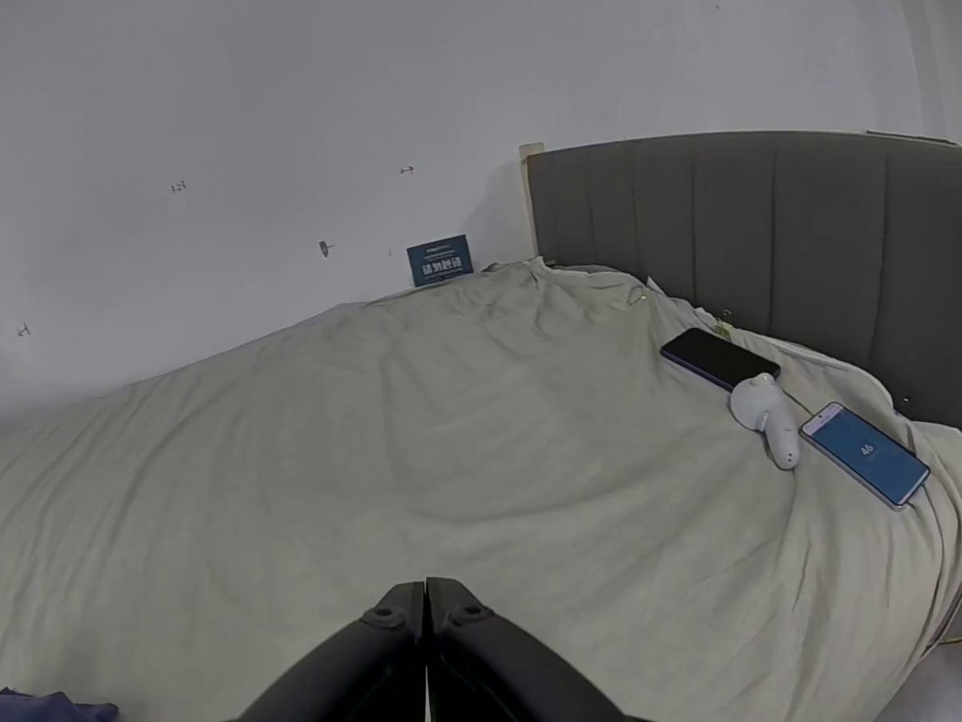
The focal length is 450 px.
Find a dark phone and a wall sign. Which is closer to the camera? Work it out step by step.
Dark phone: at (699, 352), depth ≈ 54.5 cm
Wall sign: at (446, 259), depth ≈ 126.1 cm
Comparison: 54.5 < 126.1
Closer to the camera: dark phone
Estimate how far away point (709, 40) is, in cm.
114.0
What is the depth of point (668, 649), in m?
0.249
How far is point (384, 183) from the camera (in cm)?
113.7
